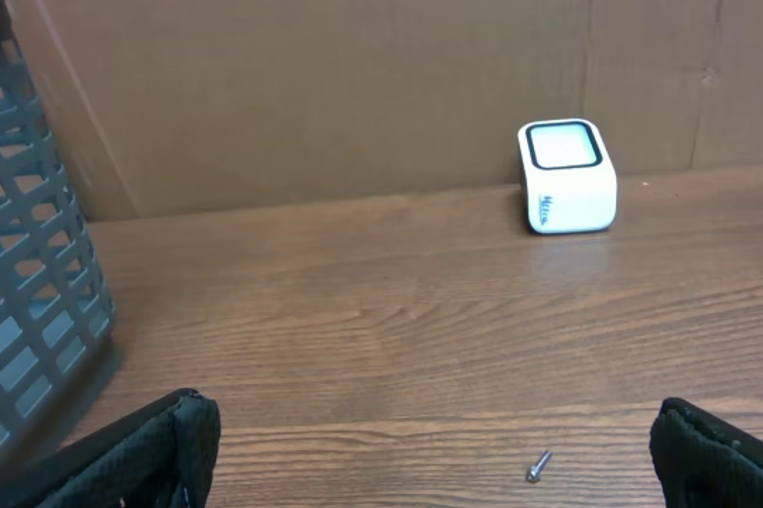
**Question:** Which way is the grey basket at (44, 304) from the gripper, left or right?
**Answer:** left

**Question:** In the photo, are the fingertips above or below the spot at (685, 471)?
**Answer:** above

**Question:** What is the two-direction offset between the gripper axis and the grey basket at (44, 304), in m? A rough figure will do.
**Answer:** 0.25 left / 0.09 down

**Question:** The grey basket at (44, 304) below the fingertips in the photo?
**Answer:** no

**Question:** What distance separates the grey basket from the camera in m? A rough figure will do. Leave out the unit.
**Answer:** 0.29

